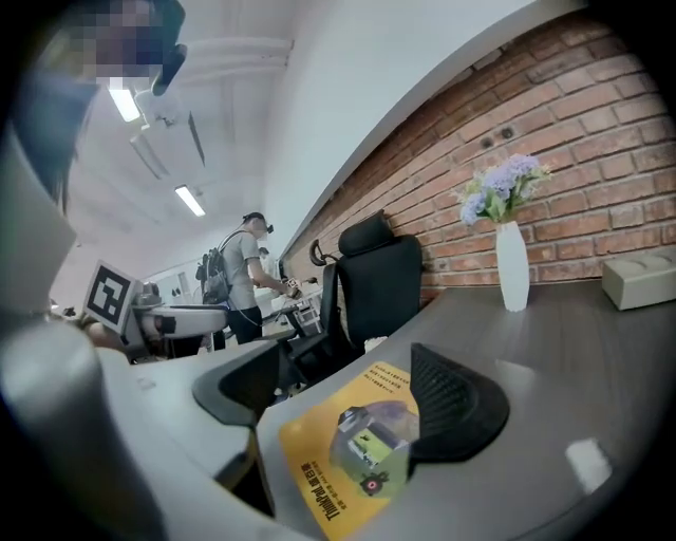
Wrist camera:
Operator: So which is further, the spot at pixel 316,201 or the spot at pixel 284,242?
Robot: the spot at pixel 284,242
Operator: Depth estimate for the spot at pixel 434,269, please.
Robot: 61.2 cm
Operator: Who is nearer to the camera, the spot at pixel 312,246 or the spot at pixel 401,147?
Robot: the spot at pixel 401,147
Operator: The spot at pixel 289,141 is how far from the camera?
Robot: 111.5 cm
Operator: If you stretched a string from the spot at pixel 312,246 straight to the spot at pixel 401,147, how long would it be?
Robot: 72.7 cm
